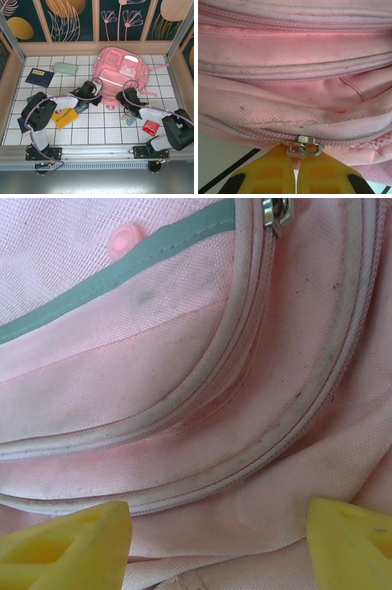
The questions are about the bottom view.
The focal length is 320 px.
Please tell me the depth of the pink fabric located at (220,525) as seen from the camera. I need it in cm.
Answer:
10.0 cm.
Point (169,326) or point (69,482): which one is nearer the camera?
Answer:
Point (169,326).
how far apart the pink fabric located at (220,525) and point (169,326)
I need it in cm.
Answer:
6.4 cm.
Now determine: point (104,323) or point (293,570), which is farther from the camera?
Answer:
Point (104,323).
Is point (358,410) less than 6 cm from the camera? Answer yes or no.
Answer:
No.
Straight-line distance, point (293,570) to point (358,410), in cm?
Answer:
5.1 cm.
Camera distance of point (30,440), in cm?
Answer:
13.1 cm.
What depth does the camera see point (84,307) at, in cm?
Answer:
12.0 cm.
